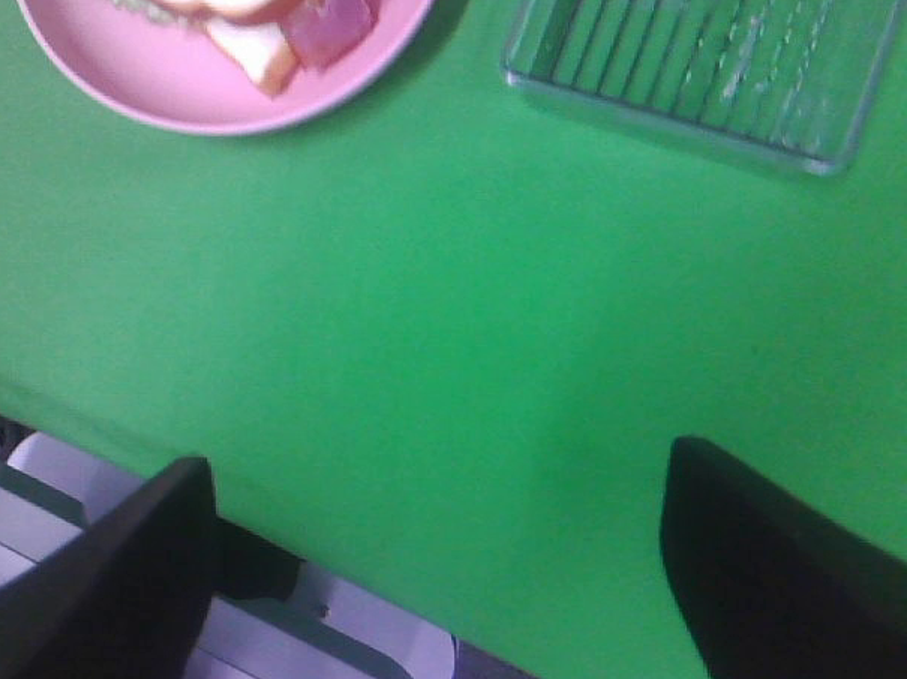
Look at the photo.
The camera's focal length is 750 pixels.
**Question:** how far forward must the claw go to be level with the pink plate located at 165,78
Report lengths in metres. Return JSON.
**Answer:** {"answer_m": 0.270}

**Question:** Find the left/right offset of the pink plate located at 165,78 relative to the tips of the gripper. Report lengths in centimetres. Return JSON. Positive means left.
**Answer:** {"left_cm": 11.7}

